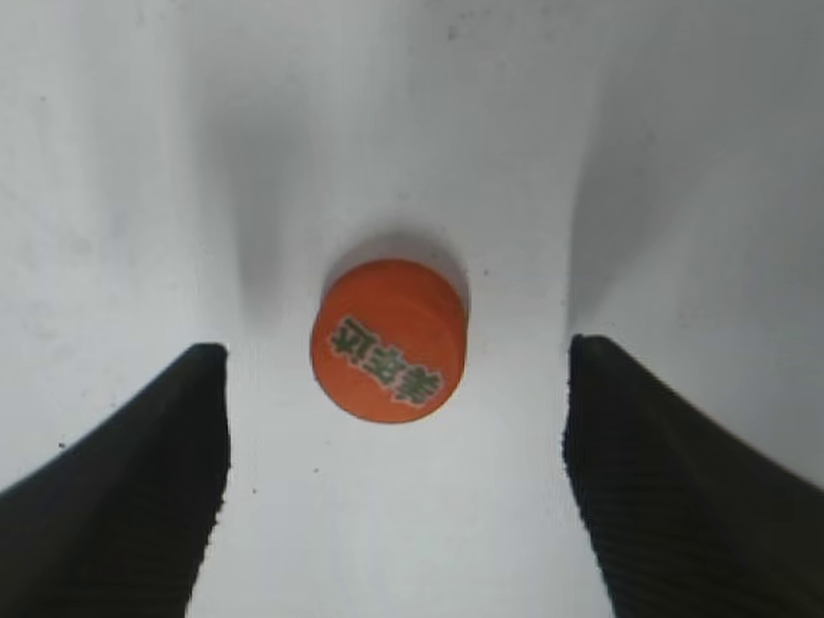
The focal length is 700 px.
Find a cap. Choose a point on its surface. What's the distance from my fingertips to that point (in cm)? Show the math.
Where the fingertips would meet: pixel (399, 395), depth ≈ 12.1 cm
Cap: pixel (390, 340), depth ≈ 12.4 cm
Forward = object depth - fingertip depth = 12.4 - 12.1 = 0.3 cm
Right of the fingertips ≈ -0.2 cm
Down from the fingertips ≈ -0.9 cm
Straight-line distance = sqrt(forward^2 + right^2 + down^2) = sqrt(0.3^2 + (-0.2)^2 + (-0.9)^2) = 1.0 cm
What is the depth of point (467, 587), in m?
0.159
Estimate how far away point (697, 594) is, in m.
0.074
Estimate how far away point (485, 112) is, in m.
0.118
